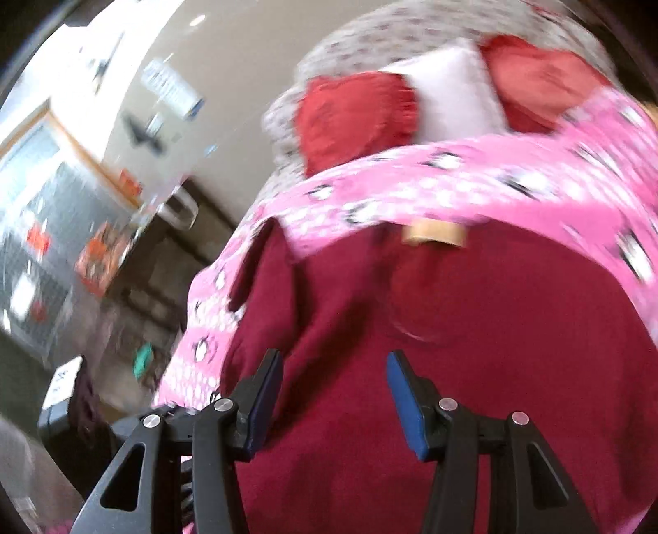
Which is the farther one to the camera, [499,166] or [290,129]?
[290,129]

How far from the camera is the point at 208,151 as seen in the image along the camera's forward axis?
1.26 m

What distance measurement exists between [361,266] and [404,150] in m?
0.23

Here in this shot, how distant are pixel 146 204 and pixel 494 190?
201.4cm

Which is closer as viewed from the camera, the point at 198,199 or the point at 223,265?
the point at 223,265

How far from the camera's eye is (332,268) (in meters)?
0.25

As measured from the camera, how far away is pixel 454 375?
16.0cm

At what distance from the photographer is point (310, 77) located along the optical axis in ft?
2.06

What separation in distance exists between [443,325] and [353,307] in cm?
8.4

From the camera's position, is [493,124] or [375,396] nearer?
[375,396]

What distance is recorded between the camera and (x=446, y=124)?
0.46 metres

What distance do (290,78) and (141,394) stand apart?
2.51 metres

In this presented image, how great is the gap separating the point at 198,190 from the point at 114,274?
2.758ft

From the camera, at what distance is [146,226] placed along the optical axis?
4.120 feet

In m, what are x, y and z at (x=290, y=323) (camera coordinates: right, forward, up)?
(-0.041, 0.253, -0.032)

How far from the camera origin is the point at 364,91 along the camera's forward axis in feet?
1.53

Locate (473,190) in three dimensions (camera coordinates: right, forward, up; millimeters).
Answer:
(137, 203, 98)

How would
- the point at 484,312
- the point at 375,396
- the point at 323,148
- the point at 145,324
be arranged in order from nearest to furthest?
the point at 484,312, the point at 375,396, the point at 323,148, the point at 145,324

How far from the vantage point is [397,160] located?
32.3cm

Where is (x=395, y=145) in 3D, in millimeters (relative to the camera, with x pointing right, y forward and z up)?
(149, 505, 341)

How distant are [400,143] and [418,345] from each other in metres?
0.51

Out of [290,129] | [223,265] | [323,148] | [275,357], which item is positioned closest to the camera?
[275,357]

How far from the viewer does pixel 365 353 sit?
0.697 ft
